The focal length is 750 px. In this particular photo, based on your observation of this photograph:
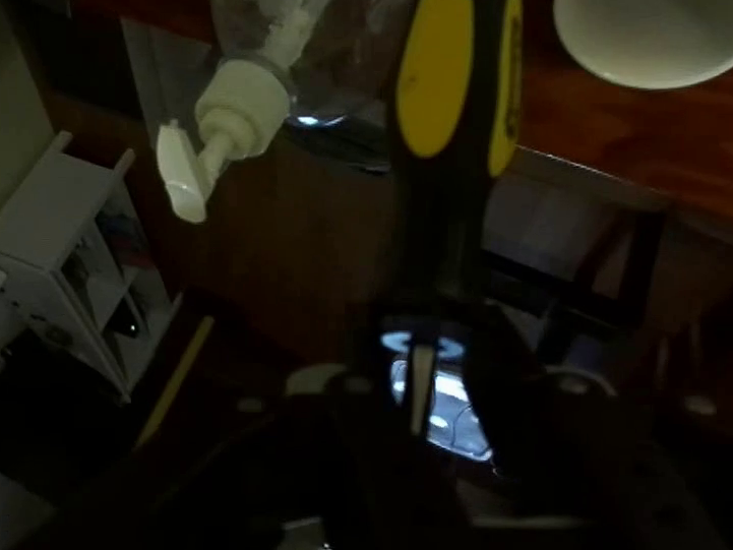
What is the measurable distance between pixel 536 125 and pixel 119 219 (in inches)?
102.07

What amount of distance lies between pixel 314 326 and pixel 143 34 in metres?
2.306

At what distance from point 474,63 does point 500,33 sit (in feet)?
0.035

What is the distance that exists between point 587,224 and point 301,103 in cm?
173.4

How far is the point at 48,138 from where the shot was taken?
2.738 metres

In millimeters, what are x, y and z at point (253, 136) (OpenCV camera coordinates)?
(-41, -51, 270)

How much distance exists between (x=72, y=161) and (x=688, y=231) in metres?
2.079

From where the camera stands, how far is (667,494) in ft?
0.319

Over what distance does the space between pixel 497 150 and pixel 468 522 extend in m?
0.107

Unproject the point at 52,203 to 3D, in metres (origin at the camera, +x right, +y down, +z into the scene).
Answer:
(-1.144, -0.260, 2.612)

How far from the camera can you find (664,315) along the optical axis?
215.7 cm

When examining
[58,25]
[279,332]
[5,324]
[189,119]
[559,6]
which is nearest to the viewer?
[559,6]

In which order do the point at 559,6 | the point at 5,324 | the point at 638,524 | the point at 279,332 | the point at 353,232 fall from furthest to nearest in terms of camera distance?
the point at 279,332, the point at 5,324, the point at 353,232, the point at 559,6, the point at 638,524

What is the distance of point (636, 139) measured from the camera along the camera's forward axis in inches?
20.22

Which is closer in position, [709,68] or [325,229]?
[709,68]

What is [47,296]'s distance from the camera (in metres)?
2.633

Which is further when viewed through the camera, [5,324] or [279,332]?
[279,332]

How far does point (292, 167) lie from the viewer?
241.5 centimetres

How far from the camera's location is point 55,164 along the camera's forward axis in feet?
8.873

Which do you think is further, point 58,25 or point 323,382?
point 58,25

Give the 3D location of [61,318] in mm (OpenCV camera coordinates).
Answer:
(-1181, 170, 2781)

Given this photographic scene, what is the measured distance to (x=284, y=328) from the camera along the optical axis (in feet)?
11.573

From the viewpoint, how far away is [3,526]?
11.054 feet
